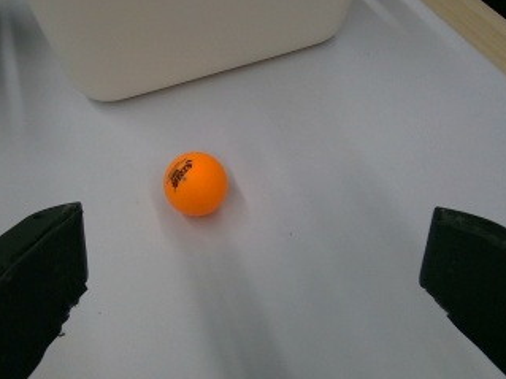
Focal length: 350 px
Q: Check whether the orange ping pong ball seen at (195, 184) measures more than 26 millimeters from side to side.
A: Yes.
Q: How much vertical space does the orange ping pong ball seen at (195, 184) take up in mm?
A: 38 millimeters.
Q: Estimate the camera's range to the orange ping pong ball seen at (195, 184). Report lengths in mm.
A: 204 millimeters.
